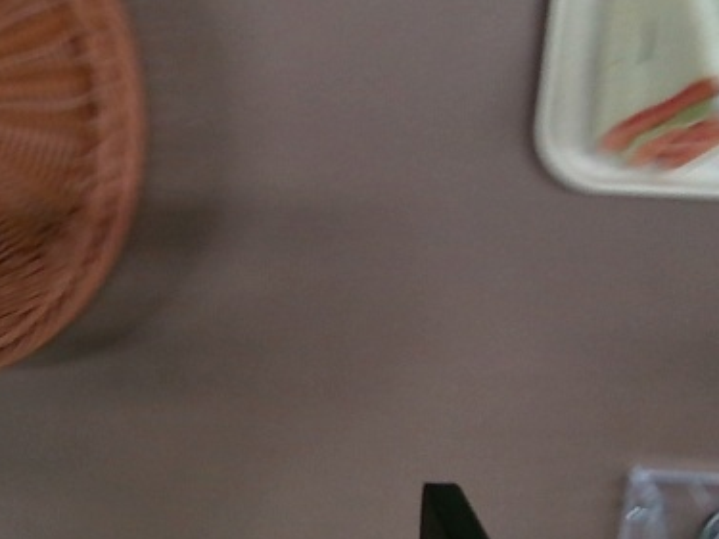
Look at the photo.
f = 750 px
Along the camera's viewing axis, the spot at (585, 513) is 17.6 inches out.
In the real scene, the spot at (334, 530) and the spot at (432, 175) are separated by 8.7 inches, point to point.
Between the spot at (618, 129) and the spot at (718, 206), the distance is 2.8 inches.
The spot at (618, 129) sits 14.4 inches from the camera.
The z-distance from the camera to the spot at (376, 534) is 17.9 inches.
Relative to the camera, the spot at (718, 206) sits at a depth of 15.5 inches.
